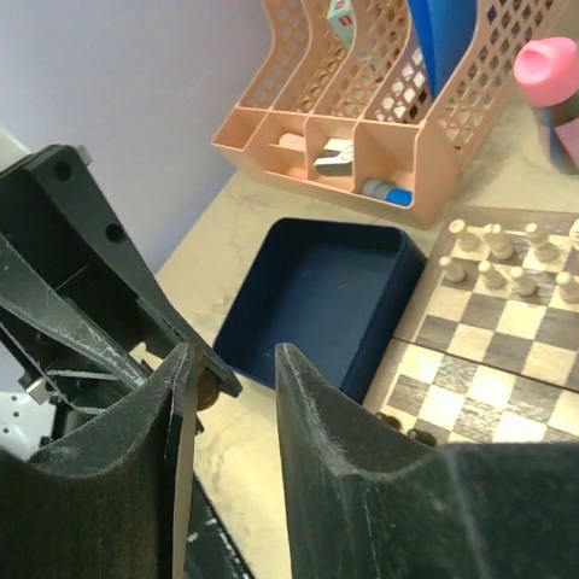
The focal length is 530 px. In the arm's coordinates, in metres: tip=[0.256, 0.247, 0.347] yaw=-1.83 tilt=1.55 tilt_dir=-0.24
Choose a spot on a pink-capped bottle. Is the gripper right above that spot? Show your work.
Pink-capped bottle: pixel (549, 71)
Where the gripper would land: (540, 540)
Error right in the picture ≈ 0.126 m
Error up in the picture ≈ 0.279 m
Picture right, in the arm's axes = (cos(yaw), sin(yaw)) = (cos(-1.83), sin(-1.83)) = (-0.256, -0.967)
Picture up, in the arm's axes = (-sin(yaw), cos(yaw)) = (0.967, -0.256)
Move = error right · picture right + error up · picture up = 0.126 · (-0.256, -0.967) + 0.279 · (0.967, -0.256) = (0.238, -0.193) m
Target = tip + move = (0.256, 0.247) + (0.238, -0.193) = (0.494, 0.054) m
Distance to move = √(0.238² + (-0.193)²) = 0.306 m
Lined up (within 0.02 m)? 0.306 ≥ 0.02, so no
